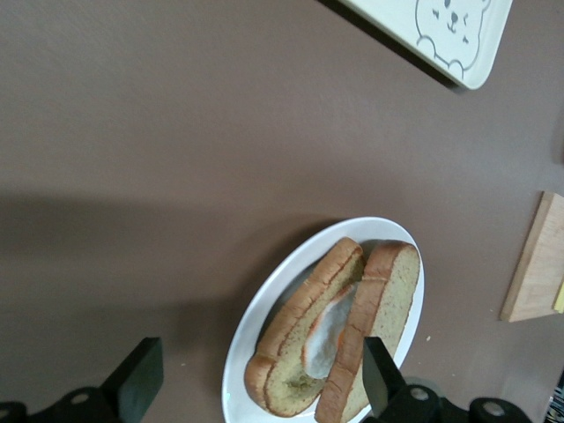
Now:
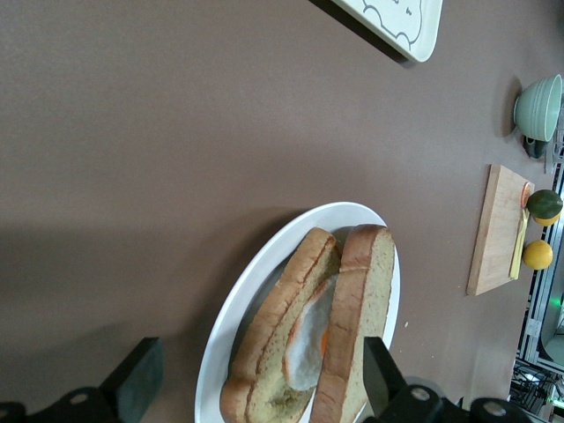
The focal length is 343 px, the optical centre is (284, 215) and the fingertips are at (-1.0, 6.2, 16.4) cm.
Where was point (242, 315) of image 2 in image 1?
[273, 304]
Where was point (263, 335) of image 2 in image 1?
[288, 324]
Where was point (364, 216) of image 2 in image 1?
[394, 232]
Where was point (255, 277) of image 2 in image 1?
[287, 273]
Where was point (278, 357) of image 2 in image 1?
[298, 345]
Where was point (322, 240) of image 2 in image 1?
[349, 249]
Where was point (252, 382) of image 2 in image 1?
[273, 361]
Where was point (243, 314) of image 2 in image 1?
[274, 303]
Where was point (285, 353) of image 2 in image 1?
[305, 343]
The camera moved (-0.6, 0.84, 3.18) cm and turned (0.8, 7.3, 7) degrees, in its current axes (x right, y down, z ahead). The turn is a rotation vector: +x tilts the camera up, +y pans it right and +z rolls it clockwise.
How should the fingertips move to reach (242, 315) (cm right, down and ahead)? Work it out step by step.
Match in image 1: (273, 304)
Lens distortion: small
Without the rotation = (273, 304) rotated by (-0.8, -7.3, -7) degrees = (240, 313)
Shift in x = 240 − 242 = -2 px, too small to triangulate
Estimated depth ≈ 20.7 cm
Right of the camera = (x − centre x) × depth / focal length = (242 − 284) × 20.7 / 343 = -2.5 cm
Down from the camera = (y − centre y) × depth / focal length = (315 − 215) × 20.7 / 343 = 6.0 cm
From the fingertips = (right, down, depth) − fingertips = (-2.5, 6.0, 20.7) − (-1.0, 6.2, 16.4) = (-1.5, -0.2, 4.3) cm
Between the fingers? no
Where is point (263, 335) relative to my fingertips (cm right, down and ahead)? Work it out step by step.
Match in image 1: (288, 324)
Lens distortion: small
Without the rotation = (288, 324) rotated by (-0.8, -7.3, -7) degrees = (258, 331)
Shift in x = 258 − 263 = -5 px, too small to triangulate
Estimated depth ≈ 20.3 cm
Right of the camera = (x − centre x) × depth / focal length = (263 − 284) × 20.3 / 343 = -1.2 cm
Down from the camera = (y − centre y) × depth / focal length = (335 − 215) × 20.3 / 343 = 7.1 cm
From the fingertips = (right, down, depth) − fingertips = (-1.2, 7.1, 20.3) − (-1.0, 6.2, 16.4) = (-0.2, 0.9, 3.9) cm
Between the fingers? no
